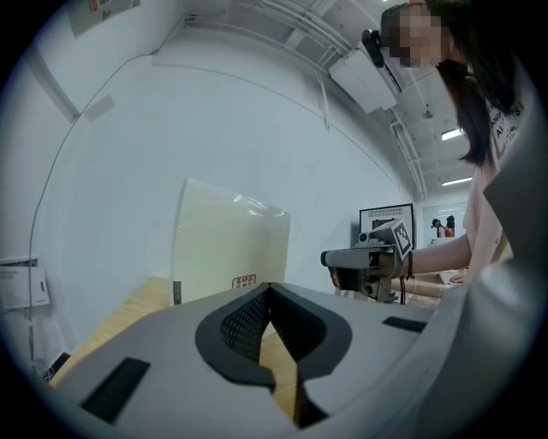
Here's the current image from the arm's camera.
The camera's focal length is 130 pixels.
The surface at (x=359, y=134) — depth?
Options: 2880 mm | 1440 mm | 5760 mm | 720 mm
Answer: 1440 mm
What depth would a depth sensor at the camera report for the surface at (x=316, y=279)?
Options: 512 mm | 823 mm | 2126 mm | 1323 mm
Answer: 823 mm
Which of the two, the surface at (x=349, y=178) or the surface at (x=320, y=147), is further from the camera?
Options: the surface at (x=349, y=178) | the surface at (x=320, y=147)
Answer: the surface at (x=349, y=178)
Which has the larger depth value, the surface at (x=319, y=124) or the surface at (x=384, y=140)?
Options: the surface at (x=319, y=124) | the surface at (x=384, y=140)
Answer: the surface at (x=384, y=140)
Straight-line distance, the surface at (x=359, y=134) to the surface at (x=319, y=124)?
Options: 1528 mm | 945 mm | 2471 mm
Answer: 945 mm
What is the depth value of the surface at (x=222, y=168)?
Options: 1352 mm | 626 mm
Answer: 626 mm
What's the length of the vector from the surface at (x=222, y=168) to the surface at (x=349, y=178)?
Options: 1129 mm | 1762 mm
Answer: 1129 mm
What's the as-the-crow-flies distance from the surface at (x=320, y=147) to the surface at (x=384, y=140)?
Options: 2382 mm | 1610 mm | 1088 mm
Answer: 2382 mm
